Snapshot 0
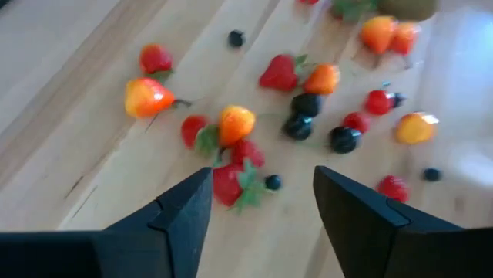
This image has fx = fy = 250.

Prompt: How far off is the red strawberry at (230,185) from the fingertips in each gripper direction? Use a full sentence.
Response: In gripper coordinates, the offset from the fingertips to the red strawberry at (230,185) is 0.8 inches left, 1.4 inches down and 2.3 inches forward.

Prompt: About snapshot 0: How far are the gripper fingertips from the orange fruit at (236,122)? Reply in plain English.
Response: Distance from the fingertips to the orange fruit at (236,122): 3.6 inches.

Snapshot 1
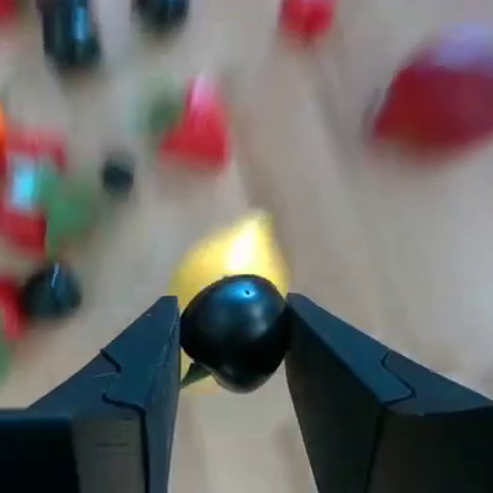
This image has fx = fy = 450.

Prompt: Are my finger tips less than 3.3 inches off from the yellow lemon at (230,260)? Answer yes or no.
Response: Yes

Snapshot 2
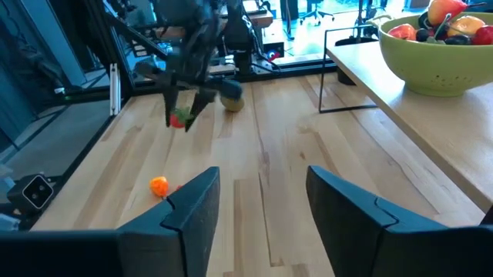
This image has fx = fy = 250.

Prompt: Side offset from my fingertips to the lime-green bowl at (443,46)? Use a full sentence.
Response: Laterally, the lime-green bowl at (443,46) lies away from the gripper tips by 6.9 inches right.

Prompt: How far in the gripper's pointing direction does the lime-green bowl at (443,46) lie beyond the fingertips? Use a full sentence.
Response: Counting only the direction the gripper points, the lime-green bowl at (443,46) is ahead of the jaw tips by 6.0 inches.

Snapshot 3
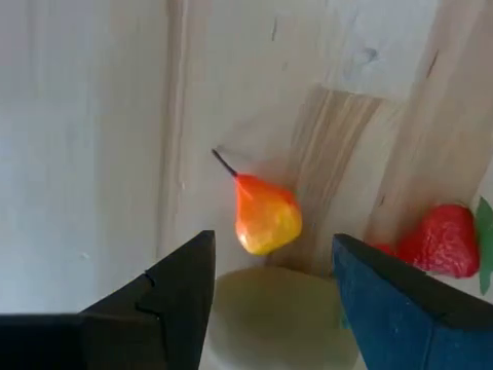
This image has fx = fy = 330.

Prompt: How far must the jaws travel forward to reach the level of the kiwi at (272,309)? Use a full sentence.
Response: The kiwi at (272,309) lies ahead of the gripper tips, along the gripper axis, by 0.4 inches.

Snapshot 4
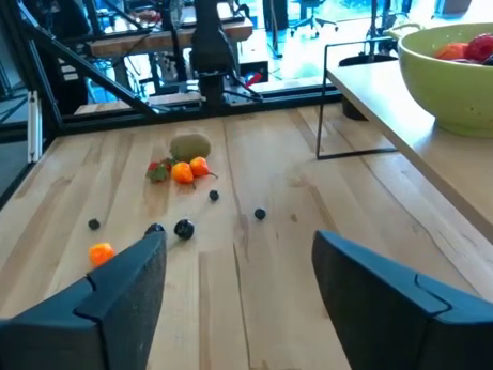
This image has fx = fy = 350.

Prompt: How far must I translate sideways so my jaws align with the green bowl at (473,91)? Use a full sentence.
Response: The arm's lateral step to align the jaws with the green bowl at (473,91) is 6.8 inches right.

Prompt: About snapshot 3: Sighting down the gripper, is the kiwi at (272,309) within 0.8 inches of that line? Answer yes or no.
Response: No

